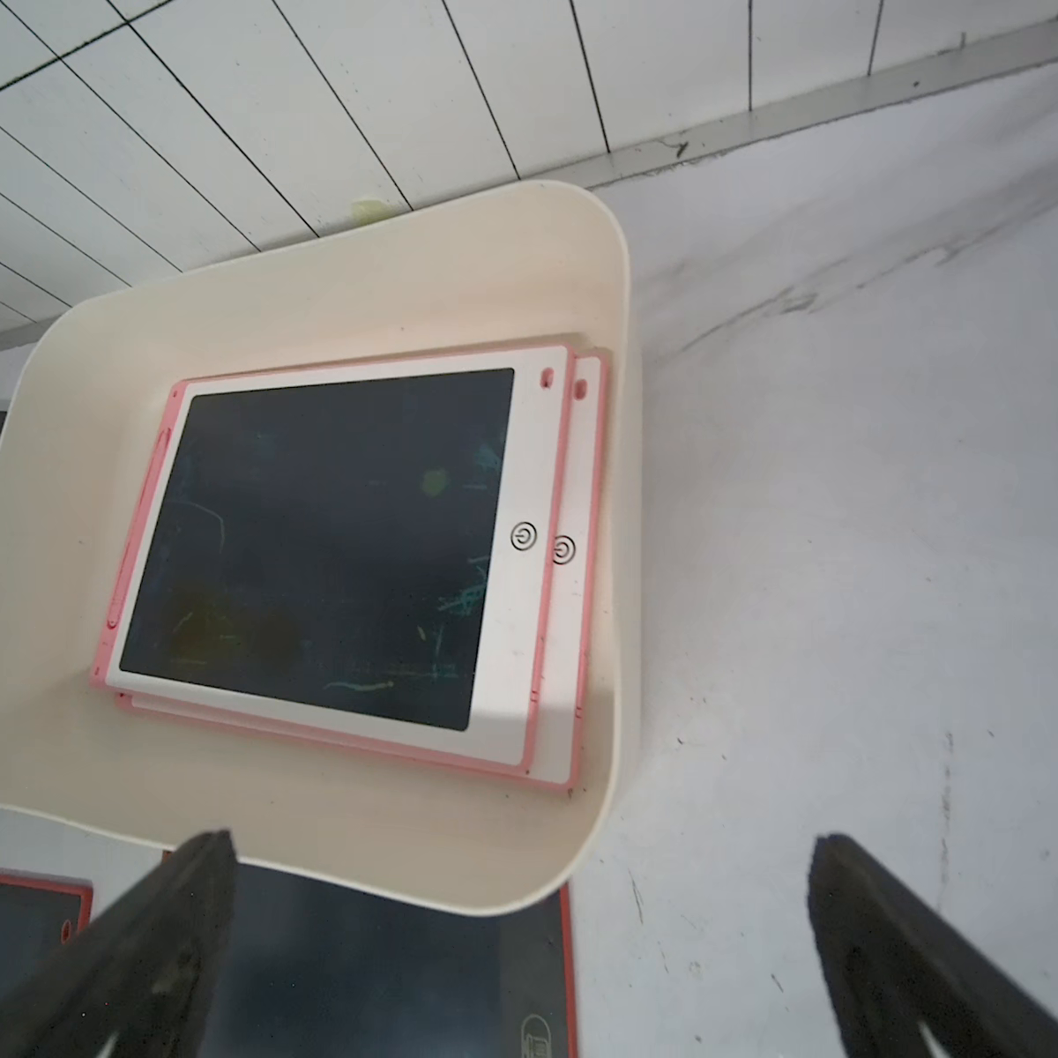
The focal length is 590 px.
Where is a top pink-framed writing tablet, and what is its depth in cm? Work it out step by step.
Position in the image: (334, 582)
Endpoints: (310, 727), (351, 363)
Size in the image = sqrt((351 - 310)^2 + (727 - 363)^2) = 366 px
Physical size ≈ 18.5 cm
Distance = focal length * physical size / size in the image = 590 * 18.5 / 366 = 29.8 cm
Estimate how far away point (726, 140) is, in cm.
31.1
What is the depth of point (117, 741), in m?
0.335
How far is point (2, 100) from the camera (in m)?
0.340
